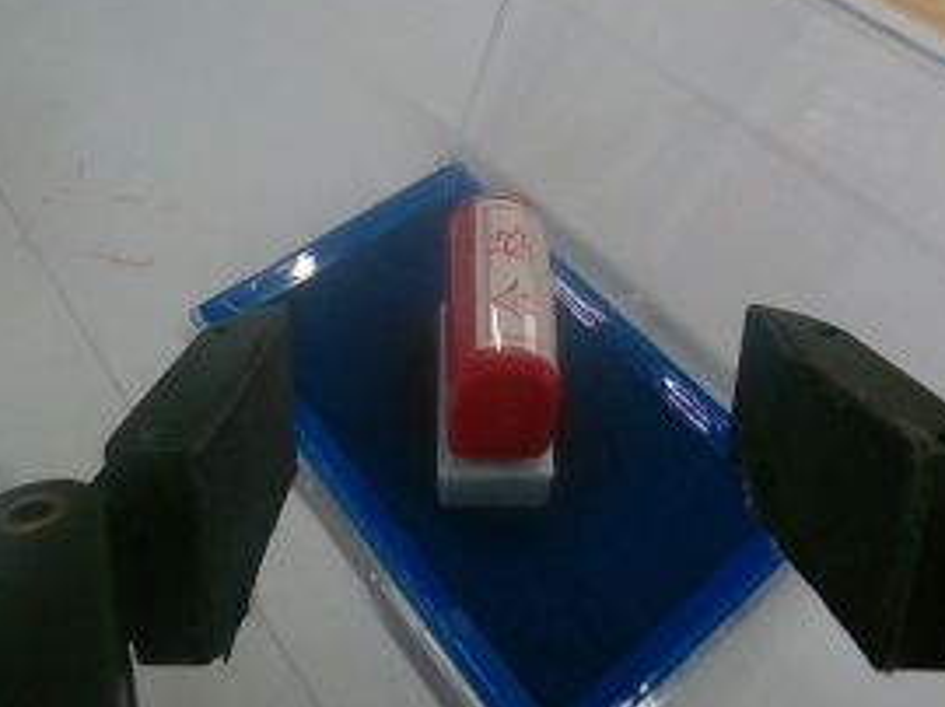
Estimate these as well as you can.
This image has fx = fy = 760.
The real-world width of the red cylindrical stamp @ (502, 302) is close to 2 cm.
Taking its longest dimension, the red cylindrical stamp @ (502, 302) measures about 5 cm.
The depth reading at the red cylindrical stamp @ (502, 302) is 13 cm.
